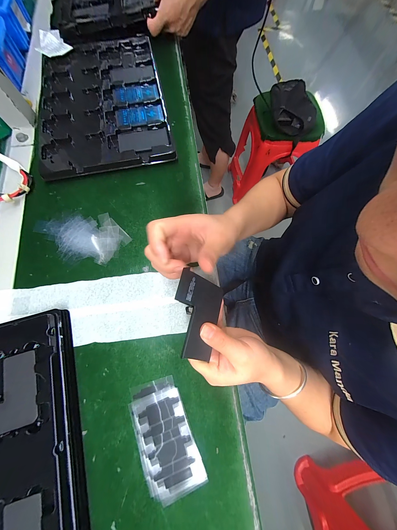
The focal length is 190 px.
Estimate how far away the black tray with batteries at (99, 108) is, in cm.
36.0
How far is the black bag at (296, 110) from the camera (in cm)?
76.1
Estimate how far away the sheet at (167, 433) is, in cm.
22.1
